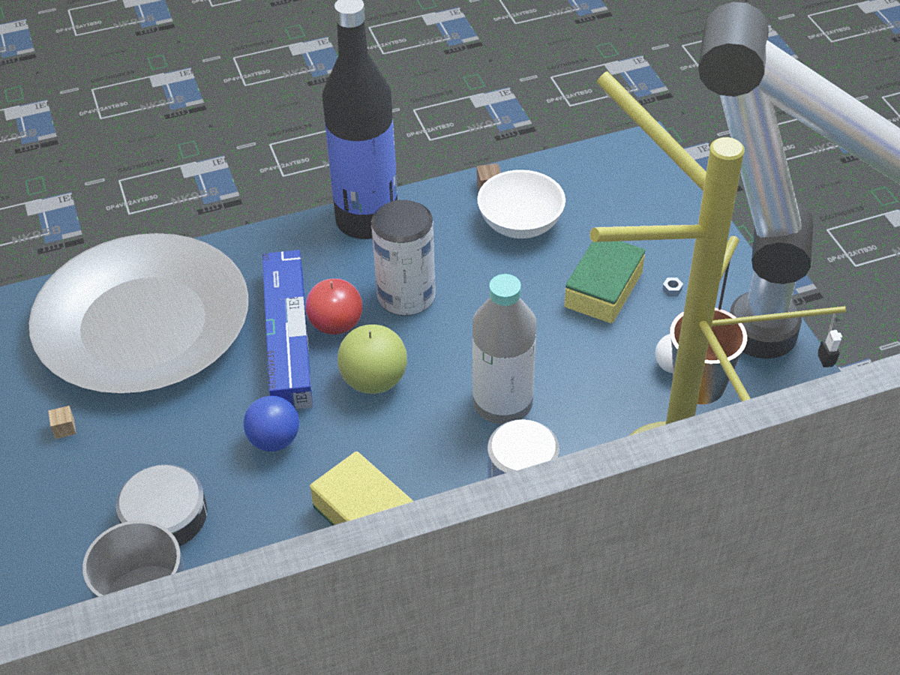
[request] Which lies at a shorter distance from the camera: the can at pixel (403, 256) or the spot at pixel (88, 584)? Format: JSON
[reply] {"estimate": "spot at pixel (88, 584)"}
[request] How far from the bottle at pixel (503, 353) is the can at pixel (403, 256)? I need it in meters. Format: JSON
[reply] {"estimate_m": 0.18}
[request] nearer the camera? the bowl at pixel (521, 203) or the bottle at pixel (503, 353)
Format: JSON
[reply] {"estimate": "bottle"}
[request] Which is closer to where the photo was taken from, the spot at pixel (732, 301) or the spot at pixel (177, 231)? Format: JSON
[reply] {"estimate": "spot at pixel (732, 301)"}
[request] Find the distance between the sponge at pixel (604, 279) and the camera. I need it in meters. Format: JSON
[reply] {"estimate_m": 1.53}
